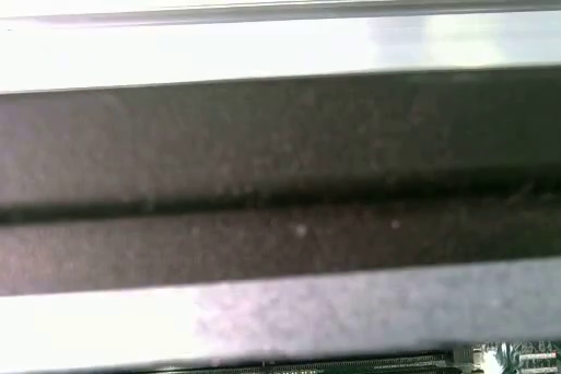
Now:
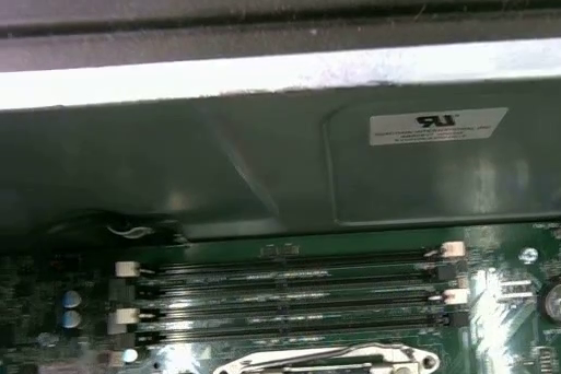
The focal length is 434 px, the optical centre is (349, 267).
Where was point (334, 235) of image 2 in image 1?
hidden
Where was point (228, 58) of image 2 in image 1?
[123, 288]
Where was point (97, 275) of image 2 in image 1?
hidden
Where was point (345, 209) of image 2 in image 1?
hidden
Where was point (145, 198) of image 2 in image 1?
hidden
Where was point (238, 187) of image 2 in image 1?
hidden
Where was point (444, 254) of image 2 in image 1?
hidden
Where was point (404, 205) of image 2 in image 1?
hidden
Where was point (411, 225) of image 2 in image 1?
hidden
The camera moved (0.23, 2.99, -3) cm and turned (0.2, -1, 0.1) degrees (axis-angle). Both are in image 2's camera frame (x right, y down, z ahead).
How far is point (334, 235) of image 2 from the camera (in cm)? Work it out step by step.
Same point in image 1: hidden, so can't triangulate
Estimated depth: about 20.6 cm
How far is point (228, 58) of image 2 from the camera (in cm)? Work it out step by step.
Same point in image 1: (123, 288)
Lens distortion: small
Without the rotation = (123, 288) rotated by (-0.2, 1, -0.1) degrees = (133, 290)
Parallax in y = 290 - 58 = 232 px
Pixels from centre = 290 - 267 = 23 px
Depth = (focal length * move down - pixels from centre * move ahead) / parallax = (434 * 2.99 - 23 * (-3)) / 232 = (1297.66 - (-69)) / 232 = 1366.66 / 232 = 5.9 cm
